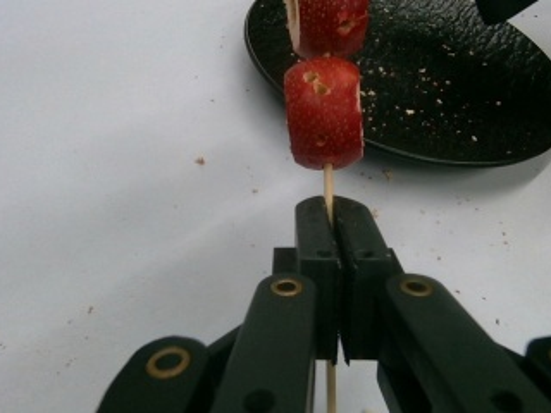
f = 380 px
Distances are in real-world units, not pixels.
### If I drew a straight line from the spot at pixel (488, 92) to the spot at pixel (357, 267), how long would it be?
22.0 centimetres.

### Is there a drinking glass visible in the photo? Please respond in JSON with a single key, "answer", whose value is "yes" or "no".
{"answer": "no"}

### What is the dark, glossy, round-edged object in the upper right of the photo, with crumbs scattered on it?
A black plate

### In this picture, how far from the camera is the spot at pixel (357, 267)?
7.5 centimetres.

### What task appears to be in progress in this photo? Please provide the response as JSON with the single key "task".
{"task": "handling a skewer of red food pieces with a gripper"}

